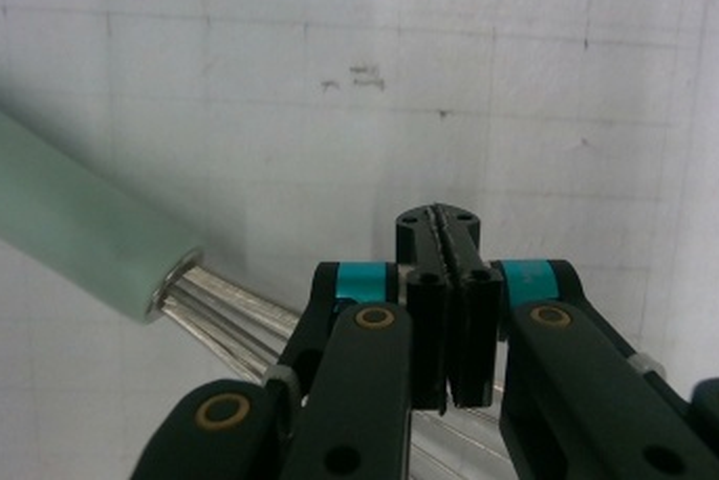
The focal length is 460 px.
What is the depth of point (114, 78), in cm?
10.8
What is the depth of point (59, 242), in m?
0.11
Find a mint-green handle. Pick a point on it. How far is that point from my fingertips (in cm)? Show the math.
Where the fingertips would meet: at (421, 254), depth ≈ 11.2 cm
Mint-green handle: at (17, 187), depth ≈ 10.8 cm
Forward = object depth − fingertip depth = 10.8 − 11.2 = -0.4 cm
Right of the fingertips ≈ -9.7 cm
Down from the fingertips ≈ -1.6 cm
Total distance = √(forward² + right² + down²) = √((-0.4)² + (-9.7)² + (-1.6)²) = 9.8 cm
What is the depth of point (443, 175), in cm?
11.4
